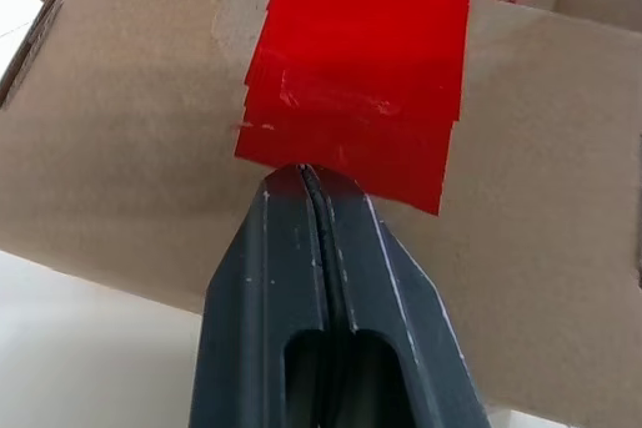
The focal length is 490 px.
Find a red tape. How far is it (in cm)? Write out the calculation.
Position in the image: (356, 75)
Edge pixels: (257, 42), (461, 102)
Span in the image = sqrt((461 - 257)**2 + (102 - 42)**2) = 213 px
Actual span ~ 4.7 cm
Depth = focal length * actual span / span in the image = 490 * 4.7 / 213 = 10.8 cm
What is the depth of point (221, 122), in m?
0.11
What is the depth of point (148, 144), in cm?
10.9
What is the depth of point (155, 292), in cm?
9.3
